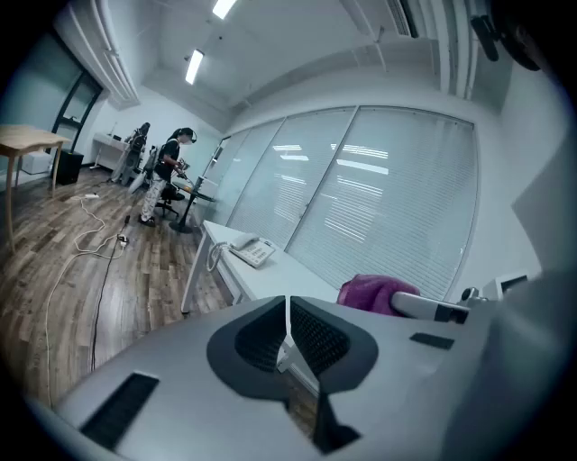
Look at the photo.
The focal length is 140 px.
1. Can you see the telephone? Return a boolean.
True
